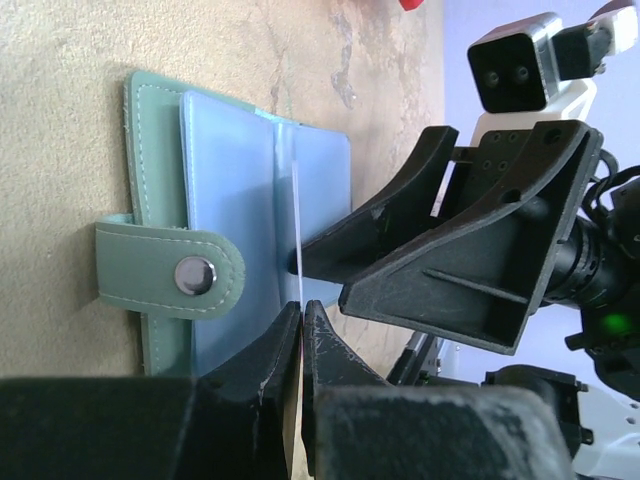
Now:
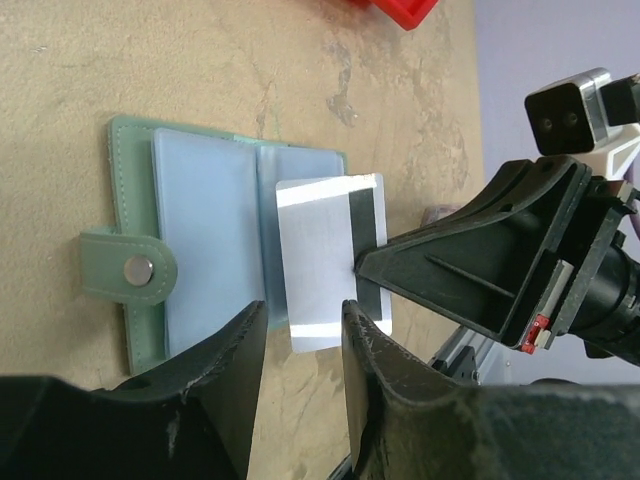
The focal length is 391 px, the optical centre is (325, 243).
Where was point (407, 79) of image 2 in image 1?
[394, 63]
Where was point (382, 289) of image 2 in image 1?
moved
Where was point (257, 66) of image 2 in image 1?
[272, 29]
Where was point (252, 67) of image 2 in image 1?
[268, 30]
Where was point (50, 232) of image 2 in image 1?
[50, 221]
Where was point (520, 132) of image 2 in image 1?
hidden
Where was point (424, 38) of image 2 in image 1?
[408, 22]
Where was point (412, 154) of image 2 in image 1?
[396, 142]
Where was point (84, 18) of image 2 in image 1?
out of view
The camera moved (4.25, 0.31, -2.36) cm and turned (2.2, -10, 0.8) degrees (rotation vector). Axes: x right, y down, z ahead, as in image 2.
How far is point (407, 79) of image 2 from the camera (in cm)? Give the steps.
In image 1: (394, 63)
Lens distortion: small
With the camera's turn undone = (394, 63) rotated by (-2.2, 10, -0.8) degrees = (463, 72)
Disparity in x = 463 - 407 = 56 px
Pixels from centre = 463 - 325 = 138 px
Depth = (focal length * move right - pixels from centre * move ahead) / disparity = (391 * 4.25 - 138 * (-2.36)) / 56 = (1661.75 - (-325.68)) / 56 = 1987.43 / 56 = 35.5 cm
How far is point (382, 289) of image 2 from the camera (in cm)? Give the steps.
In image 1: it moved, so can't triangulate
Estimated depth ≈ 19.9 cm
